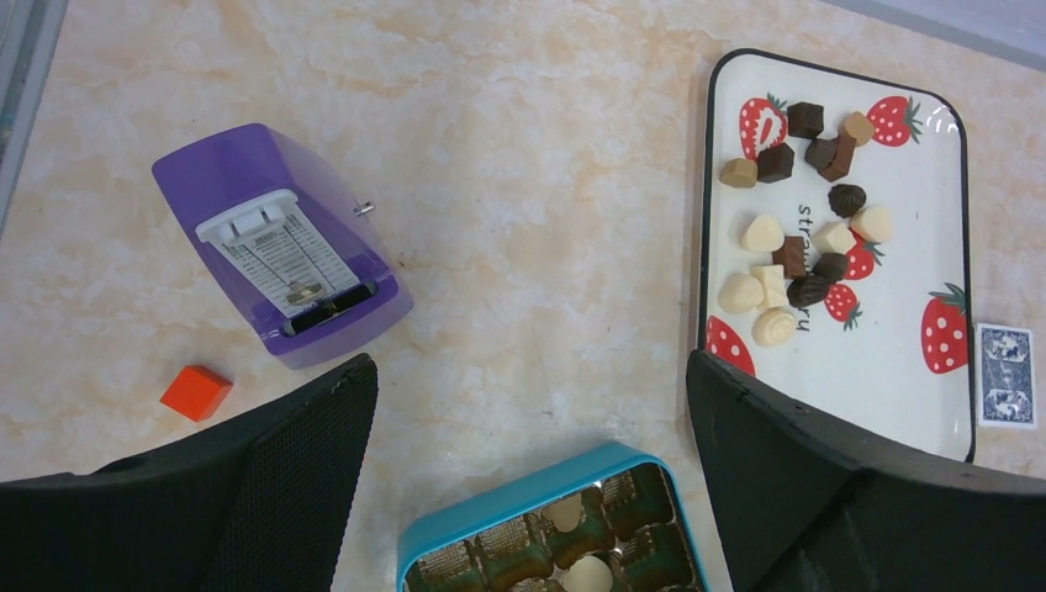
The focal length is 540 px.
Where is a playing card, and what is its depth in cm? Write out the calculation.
Location: (1008, 374)
Edge pixels: (1004, 326), (1007, 427)
Size in the image = √((1007 − 1004)² + (427 − 326)²) = 101 px
Real size ≈ 8.8 cm
Depth = focal length × real size ÷ size in the image = 540 × 8.8 ÷ 101 = 47.0 cm
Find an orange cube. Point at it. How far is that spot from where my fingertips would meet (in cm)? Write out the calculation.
Where the fingertips would meet: at (531, 365), depth ≈ 14.9 cm
Orange cube: at (194, 391), depth ≈ 31.5 cm
Ahead = object depth − fingertip depth = 31.5 − 14.9 = 16.6 cm
Right of the fingertips ≈ -20.1 cm
Down from the fingertips ≈ 3.8 cm
Total distance = √(ahead² + right² + down²) = √(16.6² + (-20.1)² + 3.8²) = 26.3 cm
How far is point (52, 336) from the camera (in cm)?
32.3
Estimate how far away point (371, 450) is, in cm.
35.7
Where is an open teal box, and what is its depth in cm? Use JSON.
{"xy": [531, 500], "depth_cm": 32.9}
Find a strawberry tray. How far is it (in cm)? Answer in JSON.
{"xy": [914, 247], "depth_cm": 47.5}
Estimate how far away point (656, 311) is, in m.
0.415
